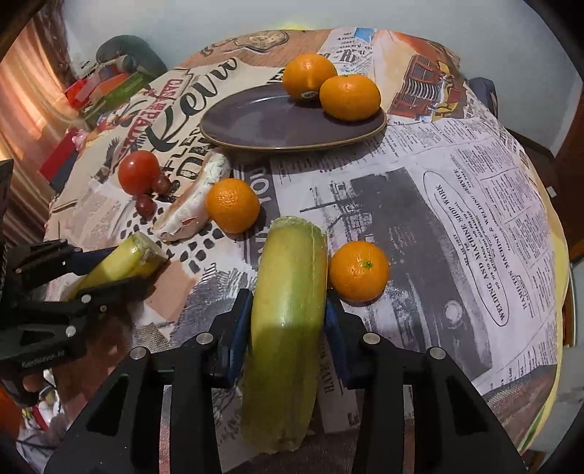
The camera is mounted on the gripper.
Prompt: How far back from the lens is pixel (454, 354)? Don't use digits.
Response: nine centimetres

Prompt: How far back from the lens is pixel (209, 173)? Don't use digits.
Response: sixteen centimetres

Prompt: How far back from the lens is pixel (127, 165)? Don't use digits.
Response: eighteen centimetres

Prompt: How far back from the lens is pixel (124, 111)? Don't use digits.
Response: twenty-nine centimetres

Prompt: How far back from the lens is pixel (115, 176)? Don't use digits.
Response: twenty-three centimetres

